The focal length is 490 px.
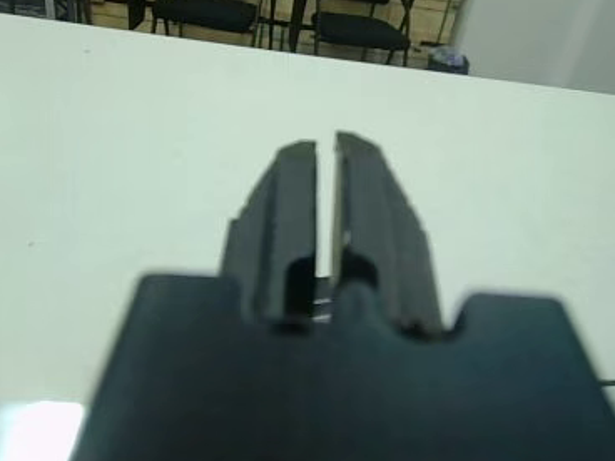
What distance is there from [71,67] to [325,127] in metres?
0.265

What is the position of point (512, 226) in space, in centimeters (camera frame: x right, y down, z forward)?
(14.6, -0.3, 35.0)

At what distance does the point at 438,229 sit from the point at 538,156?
202 millimetres

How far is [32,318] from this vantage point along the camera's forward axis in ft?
0.741

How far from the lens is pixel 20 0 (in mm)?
2339

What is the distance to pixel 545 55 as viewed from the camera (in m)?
2.645

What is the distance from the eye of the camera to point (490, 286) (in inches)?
11.34

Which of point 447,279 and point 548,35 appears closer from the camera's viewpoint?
point 447,279

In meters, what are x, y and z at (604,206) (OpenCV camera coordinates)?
(0.241, -0.020, 0.395)

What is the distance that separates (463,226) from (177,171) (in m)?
0.205

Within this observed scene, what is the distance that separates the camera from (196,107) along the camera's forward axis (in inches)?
17.64

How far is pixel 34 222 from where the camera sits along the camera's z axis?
280mm

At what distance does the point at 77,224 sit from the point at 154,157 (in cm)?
9.3

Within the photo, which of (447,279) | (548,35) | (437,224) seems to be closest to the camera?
(447,279)

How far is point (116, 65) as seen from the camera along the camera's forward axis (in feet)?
1.679

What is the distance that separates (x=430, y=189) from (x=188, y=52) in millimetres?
371

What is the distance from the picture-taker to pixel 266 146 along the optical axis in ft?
1.323

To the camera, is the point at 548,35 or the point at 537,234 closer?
the point at 537,234

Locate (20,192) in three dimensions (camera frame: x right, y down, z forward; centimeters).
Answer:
(-17.5, -2.3, 30.3)

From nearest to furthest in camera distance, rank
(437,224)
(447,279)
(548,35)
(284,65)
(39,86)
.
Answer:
1. (447,279)
2. (437,224)
3. (39,86)
4. (284,65)
5. (548,35)

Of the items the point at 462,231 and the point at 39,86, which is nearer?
the point at 462,231

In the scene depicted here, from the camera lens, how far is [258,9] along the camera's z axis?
233.3 cm

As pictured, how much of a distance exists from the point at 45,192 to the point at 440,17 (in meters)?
2.817
